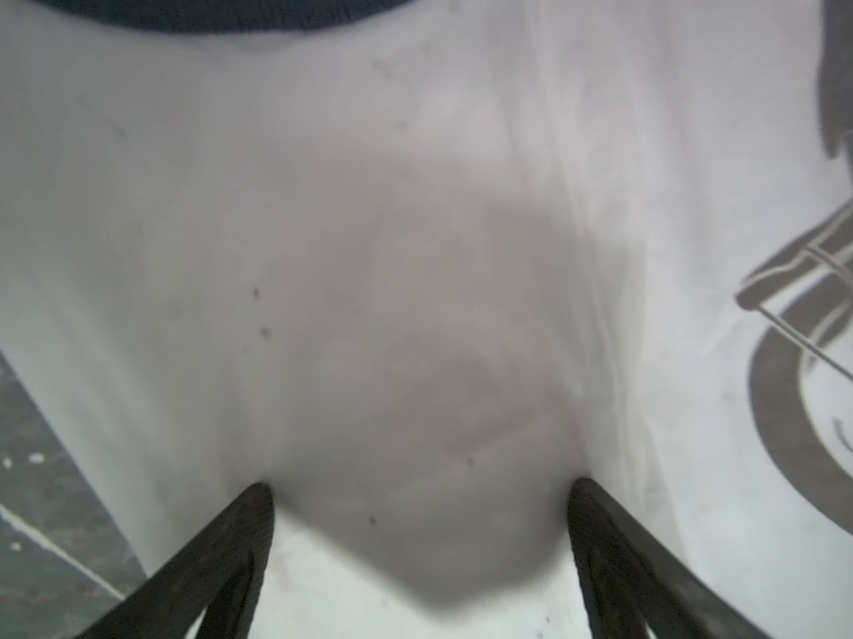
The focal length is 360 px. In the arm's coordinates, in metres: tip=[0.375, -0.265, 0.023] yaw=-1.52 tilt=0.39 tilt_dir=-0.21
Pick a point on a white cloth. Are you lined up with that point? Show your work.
White cloth: at (367, 264)
Spot straight below the gripper: (420, 506)
Offset right in the image ≈ -0.014 m
Offset up in the image ≈ 0.062 m
Image right, in the arm's axes = (cos(yaw), sin(yaw)) = (cos(-1.52), sin(-1.52)) = (0.051, -0.999)
Image up, in the arm's axes = (-sin(yaw), cos(yaw)) = (0.999, 0.051)
Move = offset right × image right + offset up × image up = -0.014 × (0.051, -0.999) + 0.062 × (0.999, 0.051) = (0.061, 0.017) m
Goal = tip + move = (0.375, -0.265) + (0.061, 0.017) = (0.436, -0.248) m
Distance to move = √(0.061² + 0.017²) = 0.063 m
Lined up (within 0.02 m)? 0.063 ≥ 0.02, so no
